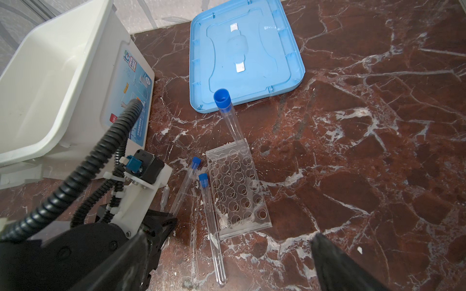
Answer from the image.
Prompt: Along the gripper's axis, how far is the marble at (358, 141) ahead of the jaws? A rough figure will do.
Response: 17 cm from the fingertips.

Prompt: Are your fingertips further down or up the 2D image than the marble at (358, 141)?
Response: The fingertips are further down in the 2D image.

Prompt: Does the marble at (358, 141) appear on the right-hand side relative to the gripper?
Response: Yes.

